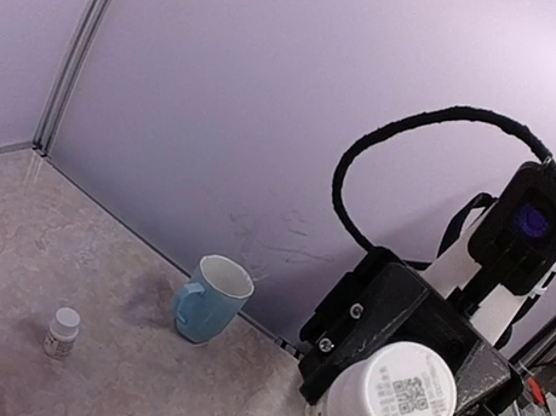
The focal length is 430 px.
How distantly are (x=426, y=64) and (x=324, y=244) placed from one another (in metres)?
0.338

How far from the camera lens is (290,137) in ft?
2.266

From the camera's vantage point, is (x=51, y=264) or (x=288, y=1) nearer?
(x=51, y=264)

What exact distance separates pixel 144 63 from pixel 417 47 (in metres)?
0.472

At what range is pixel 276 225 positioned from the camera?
73.4 cm

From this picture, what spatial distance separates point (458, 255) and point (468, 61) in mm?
505

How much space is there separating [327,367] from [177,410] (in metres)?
0.425

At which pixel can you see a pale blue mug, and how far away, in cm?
(212,299), 53.4 cm

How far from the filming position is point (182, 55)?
708 mm

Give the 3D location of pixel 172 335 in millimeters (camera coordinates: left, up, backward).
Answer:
(148, -179, -572)

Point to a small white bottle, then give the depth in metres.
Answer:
(61,333), 0.412 metres

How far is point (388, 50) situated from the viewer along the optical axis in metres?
0.613

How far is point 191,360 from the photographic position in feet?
1.809

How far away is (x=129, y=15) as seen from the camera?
0.716 metres

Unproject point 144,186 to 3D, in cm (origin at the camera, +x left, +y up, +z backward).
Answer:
(25.4, 4.2, -79.1)

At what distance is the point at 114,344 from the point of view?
1.638ft

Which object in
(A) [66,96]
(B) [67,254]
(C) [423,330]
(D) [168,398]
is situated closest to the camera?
(C) [423,330]

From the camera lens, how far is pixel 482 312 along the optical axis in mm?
181

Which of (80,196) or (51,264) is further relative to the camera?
(80,196)
